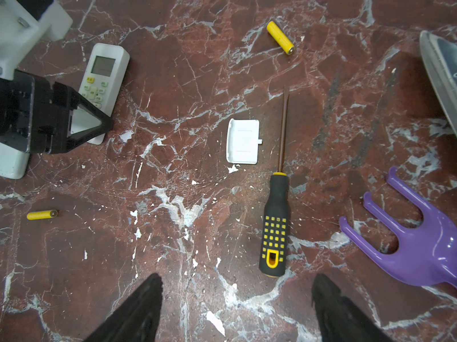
Which way should the camera pan to bring the purple hand rake to the centre of the view, left or right? right
Does the left side of the frame lie nearer to the purple hand rake than the right side does? no
